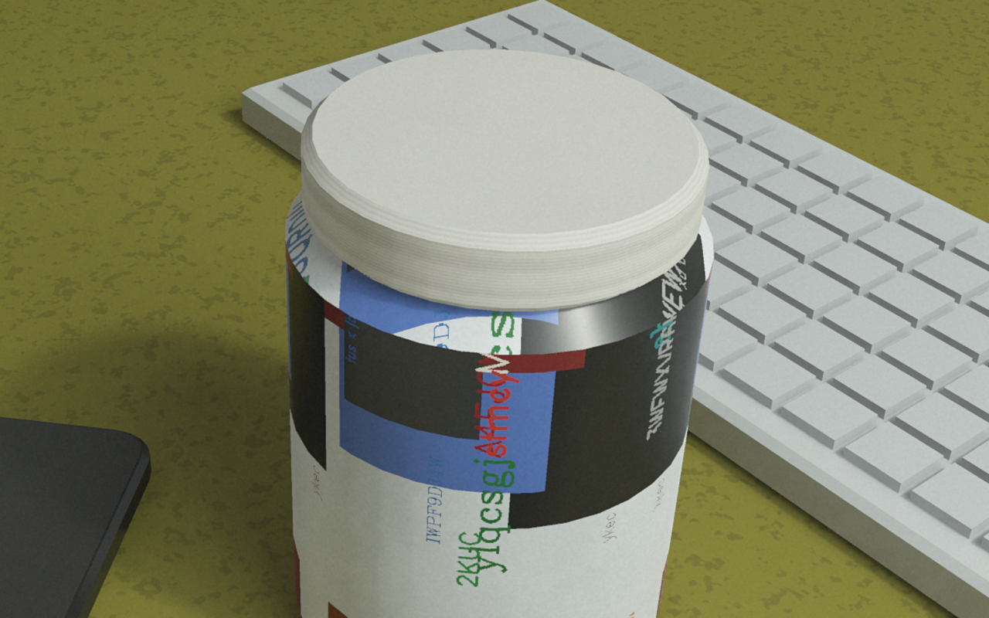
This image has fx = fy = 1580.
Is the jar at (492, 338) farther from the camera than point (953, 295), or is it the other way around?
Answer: Point (953, 295).
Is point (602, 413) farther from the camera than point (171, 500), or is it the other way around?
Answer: Point (171, 500).
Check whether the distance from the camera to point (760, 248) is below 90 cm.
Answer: Yep.
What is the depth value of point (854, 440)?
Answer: 37.1 cm.
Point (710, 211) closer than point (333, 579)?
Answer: Nope.
